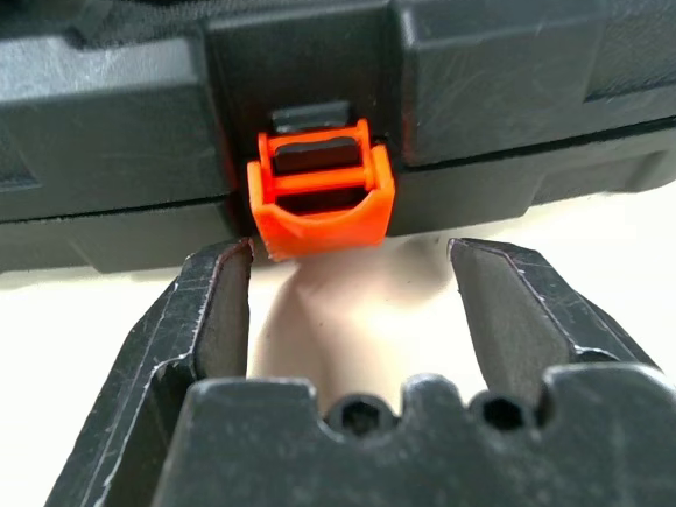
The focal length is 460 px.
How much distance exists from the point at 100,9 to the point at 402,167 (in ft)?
0.214

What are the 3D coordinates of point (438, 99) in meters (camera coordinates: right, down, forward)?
(0.018, -0.027, 0.082)

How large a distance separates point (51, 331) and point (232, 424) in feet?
0.306

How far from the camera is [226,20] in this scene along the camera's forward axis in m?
0.080

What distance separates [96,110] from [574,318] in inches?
3.34

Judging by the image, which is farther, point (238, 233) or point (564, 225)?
point (564, 225)

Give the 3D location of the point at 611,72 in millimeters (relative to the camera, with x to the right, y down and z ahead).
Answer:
(50, -33, 86)

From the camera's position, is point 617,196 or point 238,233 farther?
point 617,196

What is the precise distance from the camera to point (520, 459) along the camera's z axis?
0.169ft

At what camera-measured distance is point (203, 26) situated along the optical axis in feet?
0.263

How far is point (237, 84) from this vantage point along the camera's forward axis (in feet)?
0.283

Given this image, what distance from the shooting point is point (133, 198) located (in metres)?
0.093

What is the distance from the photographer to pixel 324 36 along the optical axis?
0.082 metres

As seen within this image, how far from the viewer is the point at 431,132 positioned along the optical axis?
87 millimetres

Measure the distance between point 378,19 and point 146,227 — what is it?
0.065 m

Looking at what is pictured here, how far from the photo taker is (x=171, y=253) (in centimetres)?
11.3

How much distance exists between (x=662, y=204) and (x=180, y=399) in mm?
149

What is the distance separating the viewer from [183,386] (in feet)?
0.204

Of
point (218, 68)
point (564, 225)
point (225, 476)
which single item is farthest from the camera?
point (564, 225)

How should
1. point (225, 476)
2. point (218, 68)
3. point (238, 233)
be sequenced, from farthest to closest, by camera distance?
point (238, 233), point (218, 68), point (225, 476)

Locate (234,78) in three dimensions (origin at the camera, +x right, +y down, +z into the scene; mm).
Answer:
(-19, -33, 85)

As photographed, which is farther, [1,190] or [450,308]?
[450,308]
